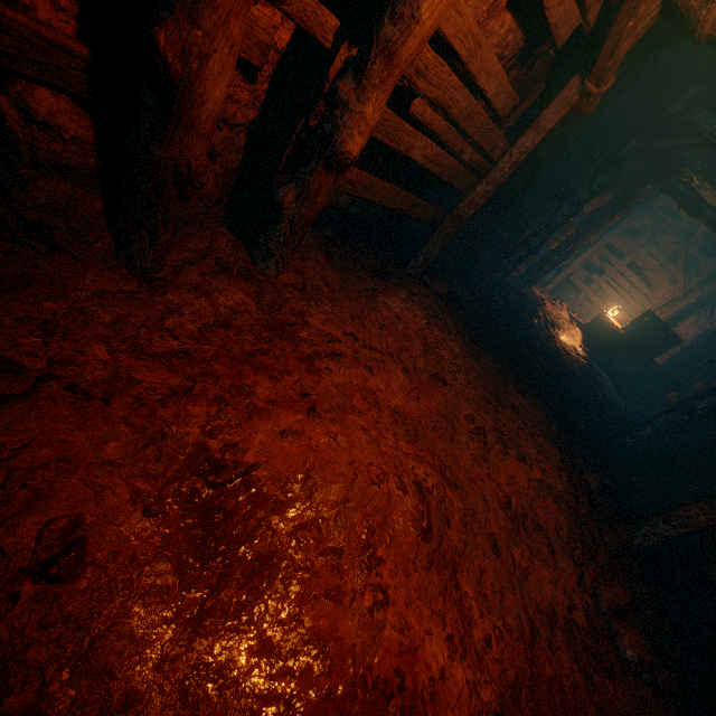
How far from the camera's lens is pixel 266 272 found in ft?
10.6

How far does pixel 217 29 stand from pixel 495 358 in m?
4.91

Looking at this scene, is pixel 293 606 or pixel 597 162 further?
pixel 597 162

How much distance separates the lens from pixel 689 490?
474cm

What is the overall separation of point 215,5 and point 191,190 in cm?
89

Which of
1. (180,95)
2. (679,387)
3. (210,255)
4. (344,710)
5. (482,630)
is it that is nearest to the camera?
(344,710)

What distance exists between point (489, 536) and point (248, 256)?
10.3ft

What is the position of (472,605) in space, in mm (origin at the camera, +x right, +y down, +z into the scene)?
(758, 1639, 2367)

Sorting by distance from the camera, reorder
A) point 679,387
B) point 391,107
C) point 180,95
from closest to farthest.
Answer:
point 180,95 < point 391,107 < point 679,387

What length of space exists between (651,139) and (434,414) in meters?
6.63

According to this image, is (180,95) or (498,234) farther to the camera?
(498,234)

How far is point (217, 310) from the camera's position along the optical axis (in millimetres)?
2658

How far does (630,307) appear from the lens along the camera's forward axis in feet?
43.7

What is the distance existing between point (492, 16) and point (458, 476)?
4.08 meters

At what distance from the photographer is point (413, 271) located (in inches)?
207

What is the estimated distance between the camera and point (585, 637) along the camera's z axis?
2812 millimetres

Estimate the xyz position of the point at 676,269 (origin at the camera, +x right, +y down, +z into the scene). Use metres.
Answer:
(11.04, -3.08, 12.41)

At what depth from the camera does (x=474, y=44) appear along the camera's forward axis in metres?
2.88

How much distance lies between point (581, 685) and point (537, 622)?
43 centimetres

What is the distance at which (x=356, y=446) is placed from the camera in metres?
2.35

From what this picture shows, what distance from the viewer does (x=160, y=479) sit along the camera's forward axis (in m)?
1.70

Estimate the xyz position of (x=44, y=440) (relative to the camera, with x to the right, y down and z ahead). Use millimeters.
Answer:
(-1213, 318, 1384)

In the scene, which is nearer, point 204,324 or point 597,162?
point 204,324
